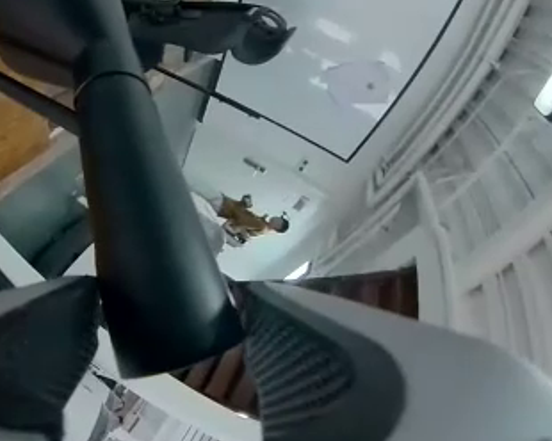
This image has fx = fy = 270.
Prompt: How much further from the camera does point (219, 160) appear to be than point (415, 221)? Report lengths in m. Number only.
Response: 1.15

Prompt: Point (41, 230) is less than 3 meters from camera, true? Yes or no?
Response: yes

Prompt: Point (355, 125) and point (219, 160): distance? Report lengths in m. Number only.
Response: 2.75

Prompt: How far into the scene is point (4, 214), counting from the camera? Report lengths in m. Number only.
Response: 0.91

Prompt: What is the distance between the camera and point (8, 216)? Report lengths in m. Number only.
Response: 0.94

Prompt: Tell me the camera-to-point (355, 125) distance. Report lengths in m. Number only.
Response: 1.42

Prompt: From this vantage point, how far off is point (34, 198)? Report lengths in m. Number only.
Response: 1.08

